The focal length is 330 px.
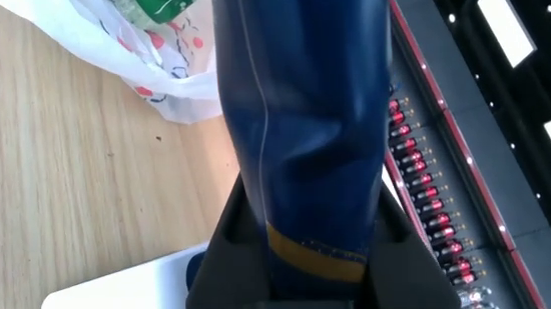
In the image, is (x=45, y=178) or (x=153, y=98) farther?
(x=153, y=98)

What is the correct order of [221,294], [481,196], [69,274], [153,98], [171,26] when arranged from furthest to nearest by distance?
1. [481,196]
2. [171,26]
3. [153,98]
4. [69,274]
5. [221,294]

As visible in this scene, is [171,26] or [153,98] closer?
[153,98]

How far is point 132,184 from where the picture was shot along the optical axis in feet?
0.838

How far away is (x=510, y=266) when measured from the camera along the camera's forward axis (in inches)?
67.36

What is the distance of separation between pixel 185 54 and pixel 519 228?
2081mm

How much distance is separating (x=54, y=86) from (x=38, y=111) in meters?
0.027

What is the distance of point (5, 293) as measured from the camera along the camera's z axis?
0.483 ft

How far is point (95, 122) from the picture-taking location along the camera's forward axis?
24.3 cm

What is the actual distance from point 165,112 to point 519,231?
213.3cm

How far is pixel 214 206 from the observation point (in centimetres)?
37.1

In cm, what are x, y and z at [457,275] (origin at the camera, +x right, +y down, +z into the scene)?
(96.4, 64.3, 172.3)

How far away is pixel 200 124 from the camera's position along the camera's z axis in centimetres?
42.1

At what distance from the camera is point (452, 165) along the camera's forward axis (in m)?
1.888

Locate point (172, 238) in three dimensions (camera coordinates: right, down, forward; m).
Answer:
(-0.085, 0.070, 0.276)

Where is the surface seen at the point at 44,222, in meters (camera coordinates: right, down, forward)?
(-0.123, 0.036, 0.177)

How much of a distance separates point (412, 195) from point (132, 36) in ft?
5.900

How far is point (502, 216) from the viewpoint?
1.826m

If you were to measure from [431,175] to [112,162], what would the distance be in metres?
1.910

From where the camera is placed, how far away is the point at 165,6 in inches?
13.59

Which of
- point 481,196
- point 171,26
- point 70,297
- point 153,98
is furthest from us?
point 481,196

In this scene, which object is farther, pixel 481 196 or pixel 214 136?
pixel 481 196

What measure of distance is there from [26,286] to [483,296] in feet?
6.843
